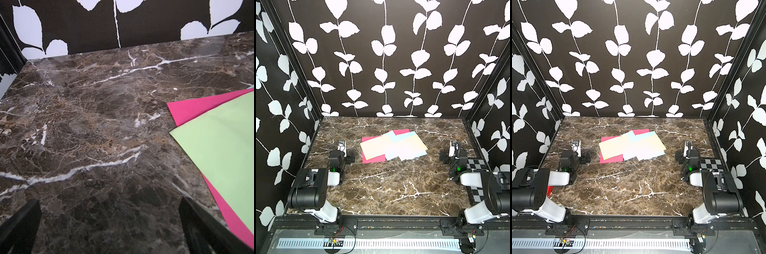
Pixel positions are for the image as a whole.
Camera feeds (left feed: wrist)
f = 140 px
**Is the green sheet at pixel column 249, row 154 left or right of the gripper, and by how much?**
Right: 164 millimeters

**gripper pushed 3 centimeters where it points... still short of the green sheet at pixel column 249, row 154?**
Yes

